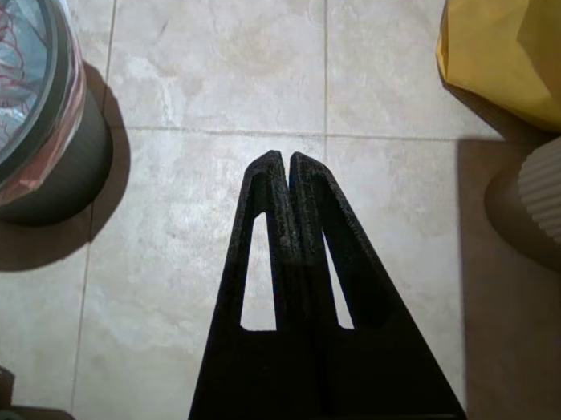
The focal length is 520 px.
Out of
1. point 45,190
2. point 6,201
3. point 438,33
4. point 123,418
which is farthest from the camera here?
point 438,33

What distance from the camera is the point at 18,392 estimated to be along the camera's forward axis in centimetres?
62.1

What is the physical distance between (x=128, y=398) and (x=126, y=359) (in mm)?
46

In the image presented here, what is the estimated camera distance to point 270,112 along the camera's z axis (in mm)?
704

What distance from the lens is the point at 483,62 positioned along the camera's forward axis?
0.644 meters

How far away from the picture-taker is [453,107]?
2.353ft

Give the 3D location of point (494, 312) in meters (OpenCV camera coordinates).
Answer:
(0.266, 0.127, 0.671)

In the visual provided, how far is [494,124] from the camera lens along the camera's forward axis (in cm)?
71.5

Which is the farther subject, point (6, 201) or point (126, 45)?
point (126, 45)

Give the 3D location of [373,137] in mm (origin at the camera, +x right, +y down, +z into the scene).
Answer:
(123, -99, 704)

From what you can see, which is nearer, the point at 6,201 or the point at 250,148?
the point at 6,201

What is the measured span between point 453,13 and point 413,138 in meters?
0.173

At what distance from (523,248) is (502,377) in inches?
6.36

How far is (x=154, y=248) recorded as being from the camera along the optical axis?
0.662 m

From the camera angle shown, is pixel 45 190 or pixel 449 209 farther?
pixel 449 209

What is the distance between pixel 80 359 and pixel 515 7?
659 millimetres

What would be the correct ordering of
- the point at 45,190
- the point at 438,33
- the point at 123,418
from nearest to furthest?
the point at 45,190 → the point at 123,418 → the point at 438,33

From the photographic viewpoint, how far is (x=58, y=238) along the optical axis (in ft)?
2.155

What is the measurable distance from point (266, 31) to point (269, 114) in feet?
0.407

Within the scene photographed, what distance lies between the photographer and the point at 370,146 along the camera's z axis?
702 millimetres

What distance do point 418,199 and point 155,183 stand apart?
1.140ft

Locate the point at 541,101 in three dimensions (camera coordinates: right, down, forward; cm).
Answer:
(29.9, -12.6, 61.1)

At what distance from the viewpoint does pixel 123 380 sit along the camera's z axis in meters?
0.632
